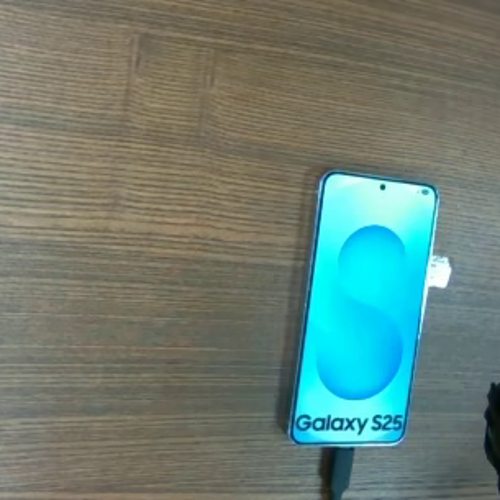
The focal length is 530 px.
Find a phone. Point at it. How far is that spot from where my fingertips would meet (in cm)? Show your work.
Where the fingertips would meet: at (242, 411), depth ≈ 9.5 cm
Phone: at (376, 212), depth ≈ 28.1 cm
Ahead = object depth - fingertip depth = 28.1 - 9.5 = 18.6 cm
Right of the fingertips ≈ 6.9 cm
Down from the fingertips ≈ -4.0 cm
Distance = sqrt(ahead^2 + right^2 + down^2) = sqrt(18.6^2 + 6.9^2 + (-4.0)^2) = 20.2 cm
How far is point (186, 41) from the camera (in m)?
0.256
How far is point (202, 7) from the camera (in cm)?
25.7
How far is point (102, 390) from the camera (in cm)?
25.6
